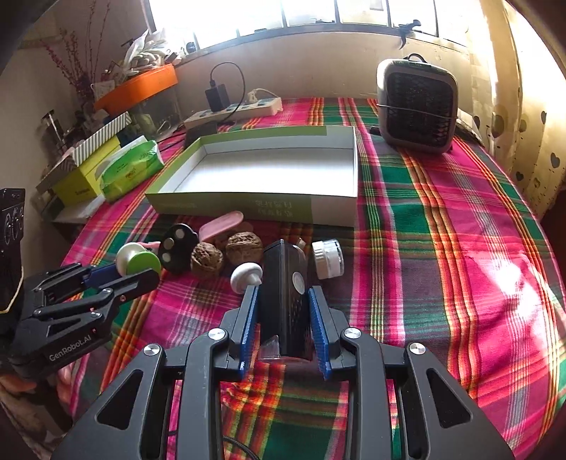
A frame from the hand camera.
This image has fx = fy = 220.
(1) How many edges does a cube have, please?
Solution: Twelve edges
(2) What is the depth value of the point at [276, 308]?
Solution: approximately 96 mm
(3) How far does the camera sit from the point at [179, 229]?
Solution: approximately 188 mm
(4) Determine whether the box at [340, 212] is positioned at a distance of less than 400 mm from the camera. Write 1 for yes and 0 for no.
Solution: 1
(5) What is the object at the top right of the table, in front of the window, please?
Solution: A dark, rounded speaker-like device
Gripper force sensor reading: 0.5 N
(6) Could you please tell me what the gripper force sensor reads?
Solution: 0.5 N
(7) please estimate depth for the point at [450, 269]
Solution: approximately 139 mm
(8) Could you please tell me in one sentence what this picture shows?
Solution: A robot gripper holds a dark, glossy object over a table with a colourful plaid cloth, with several small items and a shallow box behind it.
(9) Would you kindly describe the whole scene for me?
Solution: A table covered with a bright plaid cloth stands by a window with a patterned curtain on the right. A shallow white and green box sits towards the back, with walnuts and other small items gathered in front of it. Black mechanical gripper parts reach in from the bottom and left, and assorted containers and bags are piled at the upper left.
